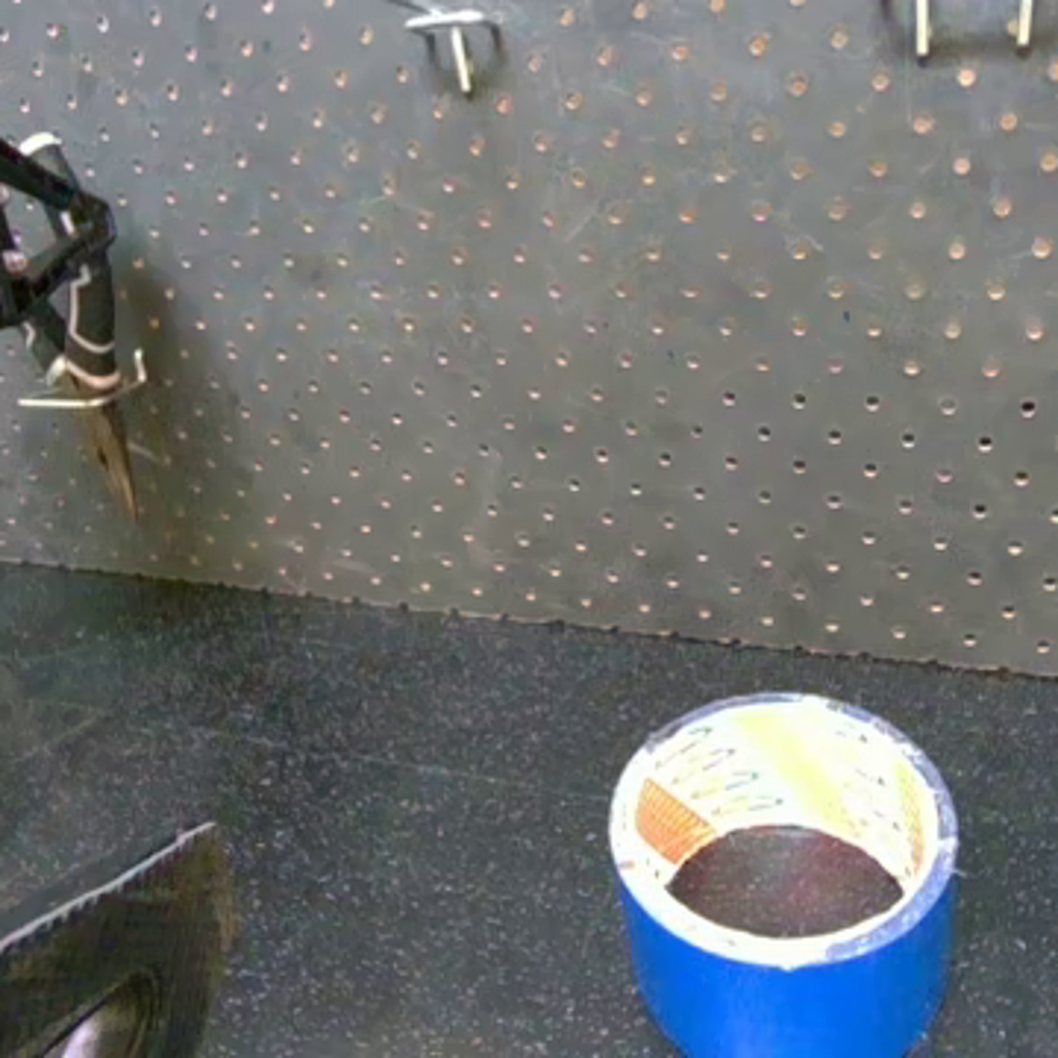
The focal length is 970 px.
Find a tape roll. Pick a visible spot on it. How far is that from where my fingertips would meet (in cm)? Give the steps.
Where the fingertips would meet: pixel (676, 834), depth: about 9.9 cm
Tape roll: pixel (774, 762), depth: about 29.3 cm
Forward = object depth - fingertip depth = 29.3 - 9.9 = 19.4 cm
Right of the fingertips: about 3.0 cm
Down from the fingertips: about 3.8 cm
Total distance = sqrt(forward^2 + right^2 + down^2) = sqrt(19.4^2 + 3.0^2 + 3.8^2) = 20.0 cm
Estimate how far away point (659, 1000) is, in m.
0.248
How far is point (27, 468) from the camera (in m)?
0.482
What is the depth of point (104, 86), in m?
0.381
